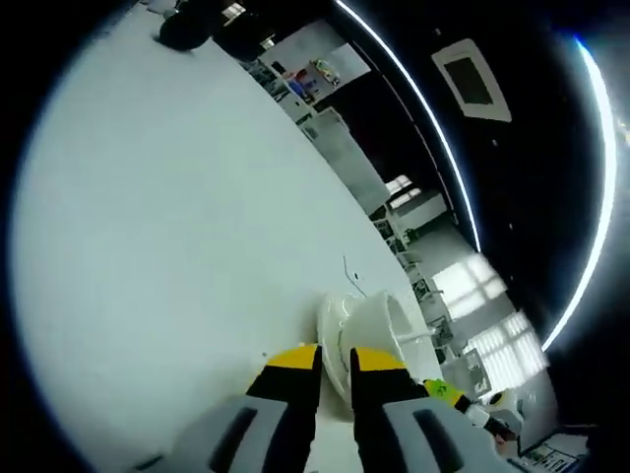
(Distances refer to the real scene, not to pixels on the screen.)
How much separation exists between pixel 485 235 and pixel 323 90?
177.65 inches

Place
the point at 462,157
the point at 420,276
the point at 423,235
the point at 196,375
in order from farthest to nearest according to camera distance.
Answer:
1. the point at 423,235
2. the point at 420,276
3. the point at 462,157
4. the point at 196,375

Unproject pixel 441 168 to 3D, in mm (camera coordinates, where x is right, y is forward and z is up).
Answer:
(2712, 4333, 2073)

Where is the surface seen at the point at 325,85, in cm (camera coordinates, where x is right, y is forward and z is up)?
(-10.9, 268.8, 284.6)

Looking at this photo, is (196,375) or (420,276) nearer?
(196,375)

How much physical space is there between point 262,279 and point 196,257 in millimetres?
62

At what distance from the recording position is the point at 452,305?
4.355m

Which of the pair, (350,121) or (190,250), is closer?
(190,250)

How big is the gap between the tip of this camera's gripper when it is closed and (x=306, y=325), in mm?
66

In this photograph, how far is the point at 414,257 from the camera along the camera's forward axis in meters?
3.701

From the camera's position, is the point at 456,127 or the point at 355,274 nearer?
the point at 355,274

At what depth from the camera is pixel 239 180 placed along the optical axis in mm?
205

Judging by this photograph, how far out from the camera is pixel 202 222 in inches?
5.32

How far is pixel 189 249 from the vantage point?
11.5 cm

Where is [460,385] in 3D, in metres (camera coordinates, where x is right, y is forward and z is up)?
(1.140, 1.303, -1.177)

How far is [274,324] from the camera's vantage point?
15.2 centimetres

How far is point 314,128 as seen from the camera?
7.928 feet

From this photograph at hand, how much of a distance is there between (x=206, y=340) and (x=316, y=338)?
109 millimetres

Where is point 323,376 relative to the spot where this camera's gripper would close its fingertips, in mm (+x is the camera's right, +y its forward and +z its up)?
(-5, 33, -57)

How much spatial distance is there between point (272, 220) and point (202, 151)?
11.3 cm

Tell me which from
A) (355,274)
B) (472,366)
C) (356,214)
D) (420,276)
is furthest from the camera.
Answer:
(420,276)

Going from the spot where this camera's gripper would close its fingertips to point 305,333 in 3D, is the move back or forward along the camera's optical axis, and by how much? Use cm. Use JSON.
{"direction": "forward", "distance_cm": 5.2}

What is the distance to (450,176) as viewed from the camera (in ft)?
13.620

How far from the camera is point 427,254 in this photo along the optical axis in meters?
5.733

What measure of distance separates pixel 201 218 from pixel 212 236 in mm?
18

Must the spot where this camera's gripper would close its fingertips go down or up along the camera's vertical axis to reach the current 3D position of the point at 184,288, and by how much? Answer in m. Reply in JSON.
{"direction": "up", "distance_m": 0.029}

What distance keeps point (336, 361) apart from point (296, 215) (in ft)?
0.663
